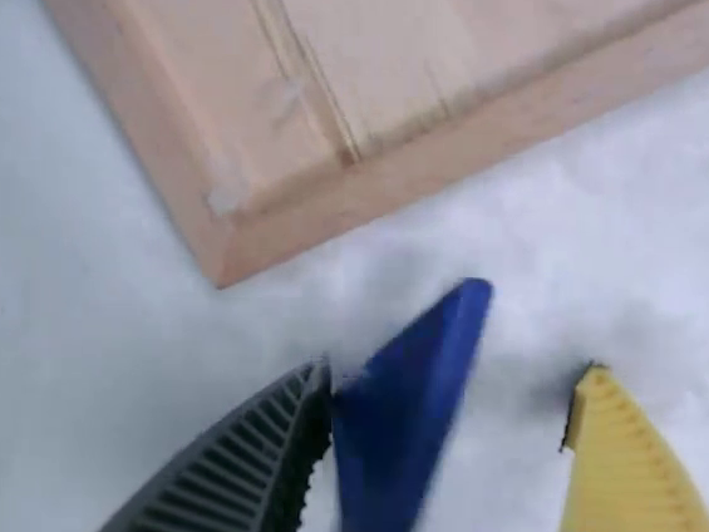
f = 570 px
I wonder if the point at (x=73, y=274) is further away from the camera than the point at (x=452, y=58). yes
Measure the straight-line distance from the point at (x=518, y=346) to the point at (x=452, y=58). about 6.0 cm
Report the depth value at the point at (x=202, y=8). about 10.9 cm
